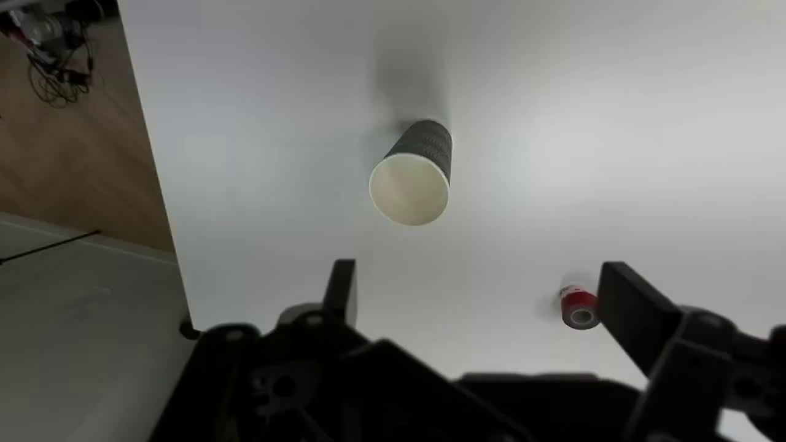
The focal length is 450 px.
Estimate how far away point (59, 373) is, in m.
1.43
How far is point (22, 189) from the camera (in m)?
2.08
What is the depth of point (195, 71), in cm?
59.3
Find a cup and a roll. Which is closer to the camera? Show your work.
Cup: pixel (417, 174), depth ≈ 55.8 cm
Roll: pixel (578, 307), depth ≈ 63.7 cm
Compare the depths: 55.8 < 63.7
Closer: cup
